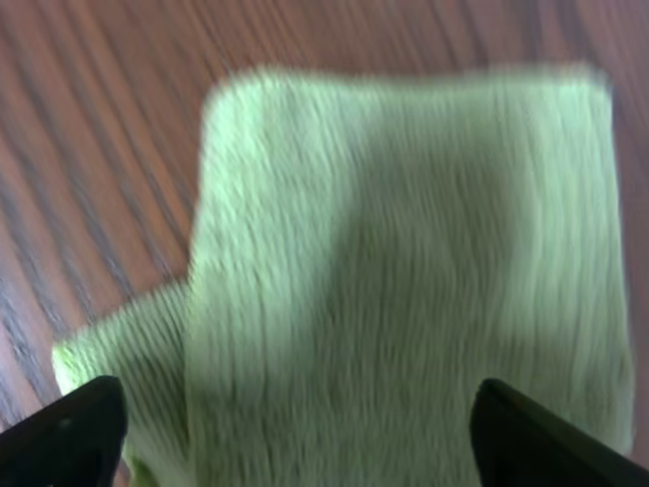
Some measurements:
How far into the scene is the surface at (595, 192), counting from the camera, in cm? about 15cm
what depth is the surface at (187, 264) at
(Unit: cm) about 13cm
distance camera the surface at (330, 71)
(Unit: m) about 0.15m
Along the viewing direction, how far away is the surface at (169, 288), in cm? about 13cm
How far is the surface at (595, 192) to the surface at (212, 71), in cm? about 13cm
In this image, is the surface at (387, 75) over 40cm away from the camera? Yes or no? no
